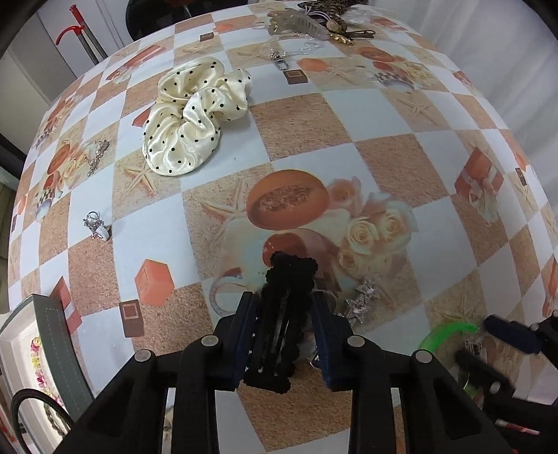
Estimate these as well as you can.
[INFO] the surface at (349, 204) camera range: 5.7 in
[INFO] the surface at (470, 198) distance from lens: 5.8 in
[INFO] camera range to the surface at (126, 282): 5.1 in
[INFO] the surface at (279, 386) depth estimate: 4.0 in
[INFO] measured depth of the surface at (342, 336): 3.2 in
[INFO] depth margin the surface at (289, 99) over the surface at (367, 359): 4.4 in
